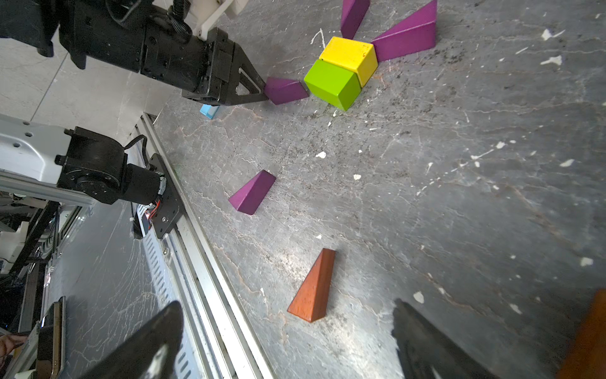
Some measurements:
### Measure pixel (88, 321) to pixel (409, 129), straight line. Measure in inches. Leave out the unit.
25.8

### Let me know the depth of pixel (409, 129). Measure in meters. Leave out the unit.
0.210

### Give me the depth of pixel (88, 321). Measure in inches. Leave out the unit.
17.0

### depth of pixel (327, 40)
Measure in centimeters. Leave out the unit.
30.4

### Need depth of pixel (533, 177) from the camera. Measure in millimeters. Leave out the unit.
155

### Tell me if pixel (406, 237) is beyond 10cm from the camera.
Yes

